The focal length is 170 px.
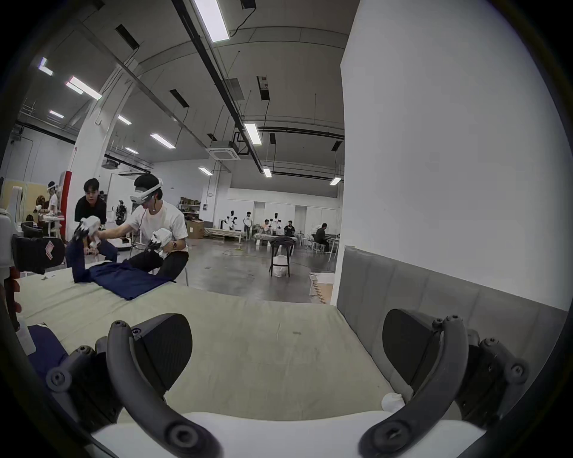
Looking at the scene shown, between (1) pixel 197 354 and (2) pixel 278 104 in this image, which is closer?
(1) pixel 197 354

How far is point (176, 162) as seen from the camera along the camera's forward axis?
890.9 centimetres

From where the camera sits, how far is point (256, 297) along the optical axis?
2.107m

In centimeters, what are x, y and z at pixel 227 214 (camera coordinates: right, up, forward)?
(-315.1, 81.1, 870.0)

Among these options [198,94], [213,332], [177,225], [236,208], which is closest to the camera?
[213,332]

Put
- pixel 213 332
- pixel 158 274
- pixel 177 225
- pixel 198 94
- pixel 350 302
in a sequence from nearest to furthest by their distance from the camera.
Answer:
1. pixel 213 332
2. pixel 350 302
3. pixel 158 274
4. pixel 177 225
5. pixel 198 94

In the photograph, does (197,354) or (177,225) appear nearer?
(197,354)

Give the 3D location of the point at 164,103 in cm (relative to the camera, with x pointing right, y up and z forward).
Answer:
(-485.1, 500.8, 434.4)

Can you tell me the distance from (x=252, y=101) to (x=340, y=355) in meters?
6.891

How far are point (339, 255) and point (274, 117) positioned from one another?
6527 mm

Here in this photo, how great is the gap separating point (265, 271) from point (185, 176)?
9.015m

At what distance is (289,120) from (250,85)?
7.154 ft

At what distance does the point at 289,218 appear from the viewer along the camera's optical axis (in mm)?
8755

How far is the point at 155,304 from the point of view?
0.629 meters

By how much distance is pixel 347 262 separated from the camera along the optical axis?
892 mm

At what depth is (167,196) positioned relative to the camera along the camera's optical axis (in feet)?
29.193

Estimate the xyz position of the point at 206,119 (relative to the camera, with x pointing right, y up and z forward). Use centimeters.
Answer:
(-349.9, 483.3, 588.7)

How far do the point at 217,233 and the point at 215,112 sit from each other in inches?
219.01

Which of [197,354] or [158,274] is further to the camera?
[158,274]

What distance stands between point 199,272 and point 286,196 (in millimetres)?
6757

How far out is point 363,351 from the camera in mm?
509

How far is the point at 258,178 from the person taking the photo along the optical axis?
8.896 meters

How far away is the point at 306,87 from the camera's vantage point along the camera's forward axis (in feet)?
13.512
